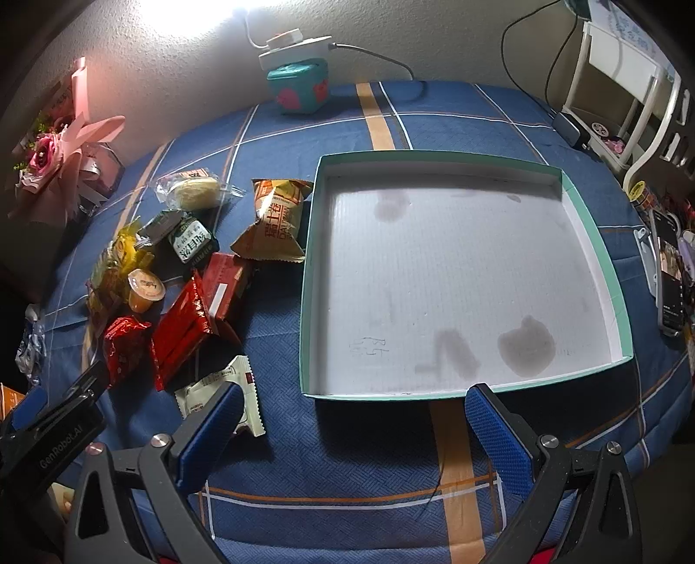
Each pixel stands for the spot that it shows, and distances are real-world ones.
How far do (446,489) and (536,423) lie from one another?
88 millimetres

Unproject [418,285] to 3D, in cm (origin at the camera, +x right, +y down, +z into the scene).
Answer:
(5.5, -1.6, 21.4)

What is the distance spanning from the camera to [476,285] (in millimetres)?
209

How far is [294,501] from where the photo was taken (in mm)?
159

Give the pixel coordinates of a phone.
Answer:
(670, 278)

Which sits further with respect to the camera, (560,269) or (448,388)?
(560,269)

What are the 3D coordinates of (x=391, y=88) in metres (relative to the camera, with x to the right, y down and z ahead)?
(0.071, -0.390, 0.359)

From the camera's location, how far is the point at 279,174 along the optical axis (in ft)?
0.94

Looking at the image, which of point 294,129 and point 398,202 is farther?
point 294,129

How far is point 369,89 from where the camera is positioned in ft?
1.19

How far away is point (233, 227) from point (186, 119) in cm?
39.1

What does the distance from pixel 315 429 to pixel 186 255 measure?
20.6 centimetres

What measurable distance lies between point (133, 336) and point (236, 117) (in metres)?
0.43

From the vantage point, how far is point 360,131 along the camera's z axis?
30.5cm

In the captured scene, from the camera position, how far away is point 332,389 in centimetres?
19.2

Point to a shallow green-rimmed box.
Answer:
(594, 234)

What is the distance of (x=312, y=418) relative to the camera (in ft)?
0.60

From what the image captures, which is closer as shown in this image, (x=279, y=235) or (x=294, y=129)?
(x=279, y=235)

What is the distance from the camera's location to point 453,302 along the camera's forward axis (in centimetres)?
20.6

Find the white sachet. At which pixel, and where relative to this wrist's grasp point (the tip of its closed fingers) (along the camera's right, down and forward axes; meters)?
[237, 372], offset (-0.093, 0.018, 0.069)
